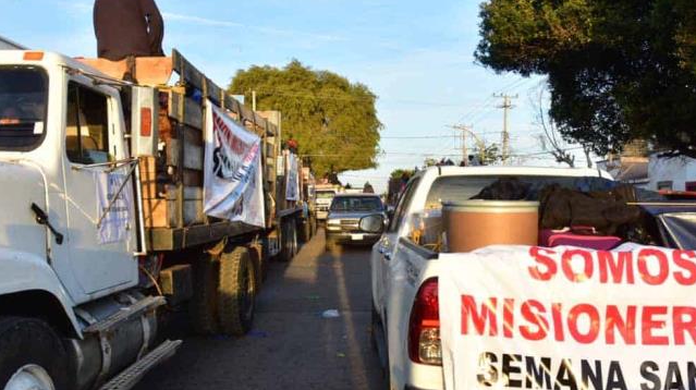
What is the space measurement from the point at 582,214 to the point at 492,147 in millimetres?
48516

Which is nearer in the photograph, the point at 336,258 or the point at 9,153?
the point at 9,153

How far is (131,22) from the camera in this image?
585 cm

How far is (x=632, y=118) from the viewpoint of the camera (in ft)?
41.8

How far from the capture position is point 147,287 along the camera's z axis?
533cm

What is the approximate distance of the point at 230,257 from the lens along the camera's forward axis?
23.8 feet

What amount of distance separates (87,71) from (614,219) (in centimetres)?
345

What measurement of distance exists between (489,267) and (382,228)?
10.9 feet

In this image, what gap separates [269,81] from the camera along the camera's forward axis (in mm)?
49786

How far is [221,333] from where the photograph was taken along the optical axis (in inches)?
291

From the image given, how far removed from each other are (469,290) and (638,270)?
0.71 m

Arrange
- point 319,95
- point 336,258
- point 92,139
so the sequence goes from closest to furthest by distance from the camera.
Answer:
point 92,139 < point 336,258 < point 319,95

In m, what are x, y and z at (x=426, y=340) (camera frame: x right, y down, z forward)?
(0.36, 0.66, 3.04)

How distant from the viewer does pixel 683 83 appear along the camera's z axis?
11.7 metres

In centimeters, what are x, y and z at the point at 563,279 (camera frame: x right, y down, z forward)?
(91, 35, 282)

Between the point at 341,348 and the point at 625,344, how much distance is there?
455 cm

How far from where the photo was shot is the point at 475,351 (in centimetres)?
286

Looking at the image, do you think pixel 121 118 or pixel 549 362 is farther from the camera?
pixel 121 118

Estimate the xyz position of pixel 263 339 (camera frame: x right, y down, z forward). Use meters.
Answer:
(-0.94, 1.59, 7.44)

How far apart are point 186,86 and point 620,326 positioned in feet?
13.8

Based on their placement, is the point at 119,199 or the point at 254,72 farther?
the point at 254,72

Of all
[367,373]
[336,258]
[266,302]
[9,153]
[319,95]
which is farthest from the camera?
[319,95]

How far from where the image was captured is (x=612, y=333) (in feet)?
9.13
